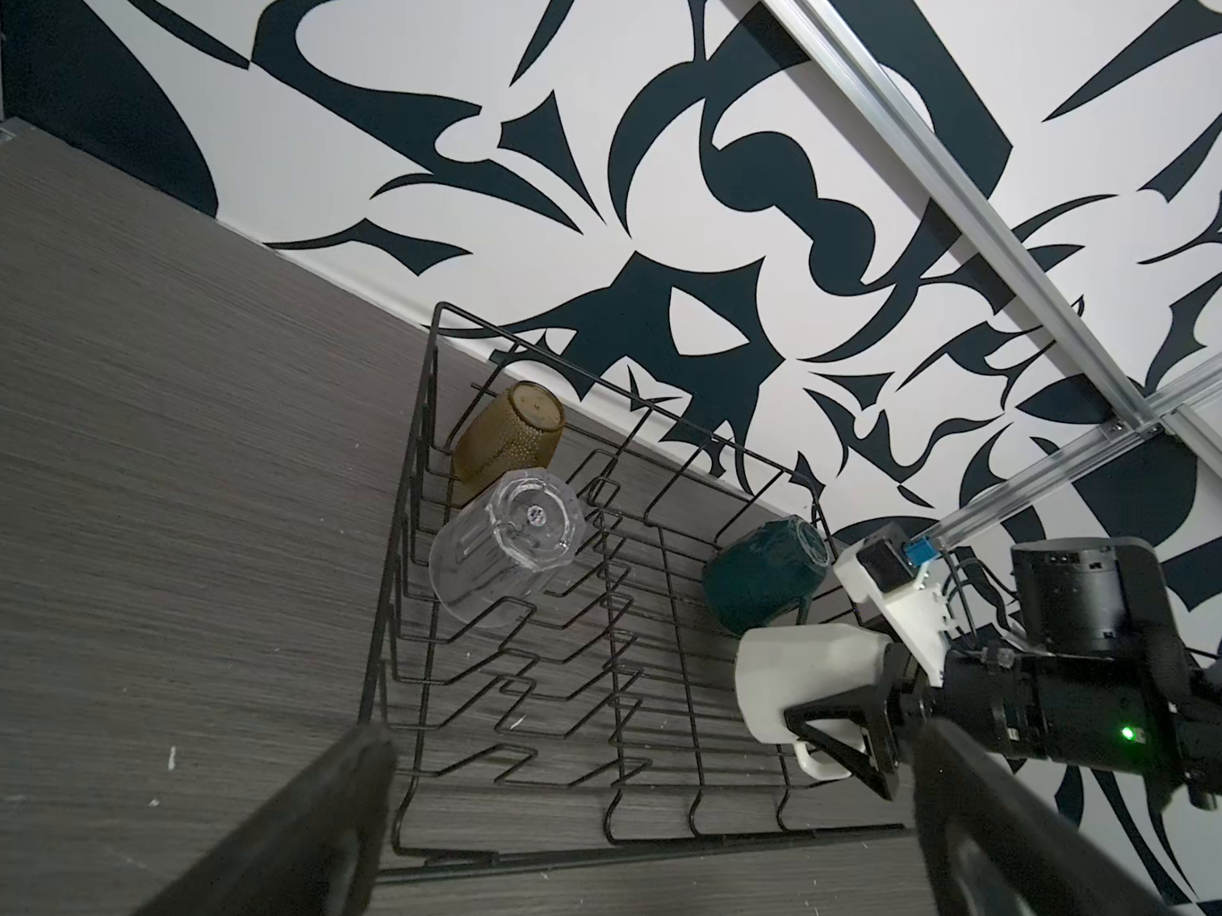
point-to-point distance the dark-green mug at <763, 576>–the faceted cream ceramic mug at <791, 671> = 12 cm
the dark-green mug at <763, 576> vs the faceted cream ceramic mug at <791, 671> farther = The dark-green mug
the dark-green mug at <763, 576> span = 13 cm
